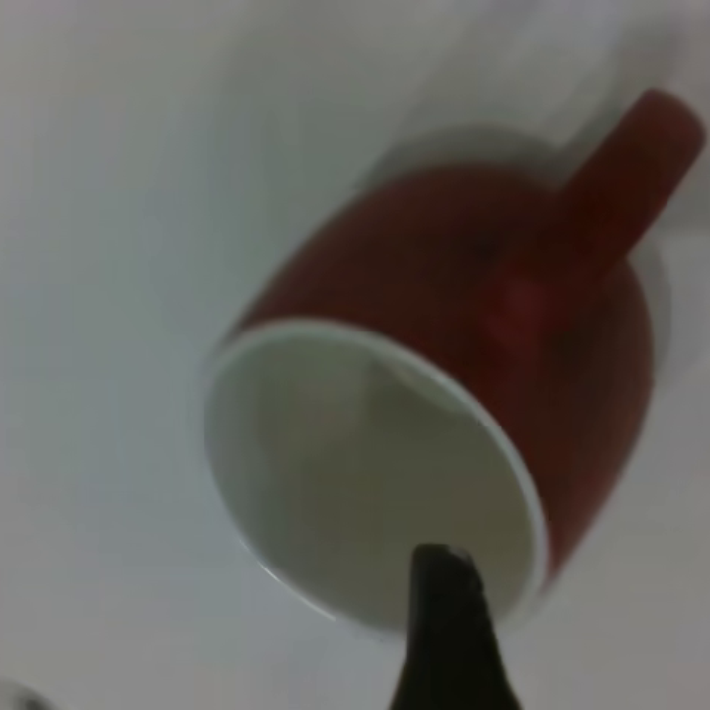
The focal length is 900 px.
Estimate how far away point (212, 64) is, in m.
0.232
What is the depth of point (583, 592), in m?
0.265
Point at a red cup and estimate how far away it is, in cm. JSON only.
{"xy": [385, 336], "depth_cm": 16.0}
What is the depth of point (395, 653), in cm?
31.5
